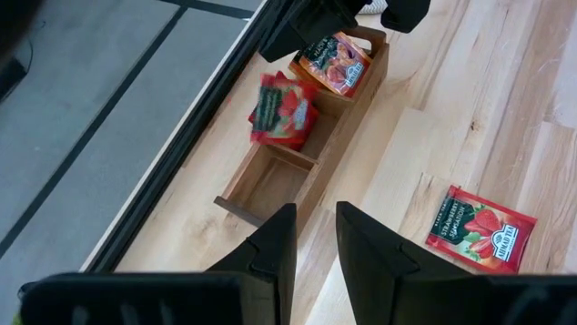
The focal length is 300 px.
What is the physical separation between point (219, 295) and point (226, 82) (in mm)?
400

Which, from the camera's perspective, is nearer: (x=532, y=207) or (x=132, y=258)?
(x=532, y=207)

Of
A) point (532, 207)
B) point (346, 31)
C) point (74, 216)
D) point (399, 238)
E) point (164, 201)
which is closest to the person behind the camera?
point (399, 238)

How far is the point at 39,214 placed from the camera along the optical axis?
1.544 metres

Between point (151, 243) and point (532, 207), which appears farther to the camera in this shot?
point (151, 243)

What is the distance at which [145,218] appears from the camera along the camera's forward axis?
1.188 feet

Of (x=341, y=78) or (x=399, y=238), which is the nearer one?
(x=399, y=238)

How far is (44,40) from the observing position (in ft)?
7.209

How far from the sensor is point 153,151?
1.522m

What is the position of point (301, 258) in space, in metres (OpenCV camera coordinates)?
(0.013, 0.099, 0.301)

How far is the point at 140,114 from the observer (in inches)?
65.41

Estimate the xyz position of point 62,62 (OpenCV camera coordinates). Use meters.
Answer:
(-1.565, -0.693, 2.040)

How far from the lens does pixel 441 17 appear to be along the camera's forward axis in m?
0.378

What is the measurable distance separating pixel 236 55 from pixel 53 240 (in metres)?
1.592

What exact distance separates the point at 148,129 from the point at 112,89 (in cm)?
47.0

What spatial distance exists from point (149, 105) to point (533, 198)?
1764mm

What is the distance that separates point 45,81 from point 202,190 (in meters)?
2.321

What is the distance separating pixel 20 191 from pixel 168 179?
185.7 centimetres

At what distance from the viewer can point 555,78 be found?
31.0 centimetres

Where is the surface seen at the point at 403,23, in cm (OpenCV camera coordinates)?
(8.0, -9.7, 20.5)

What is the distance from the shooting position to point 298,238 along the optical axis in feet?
1.017

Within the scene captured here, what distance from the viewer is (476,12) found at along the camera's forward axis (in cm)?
36.8

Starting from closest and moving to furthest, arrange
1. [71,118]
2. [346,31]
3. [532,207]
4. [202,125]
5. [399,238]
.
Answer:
[399,238]
[532,207]
[346,31]
[202,125]
[71,118]
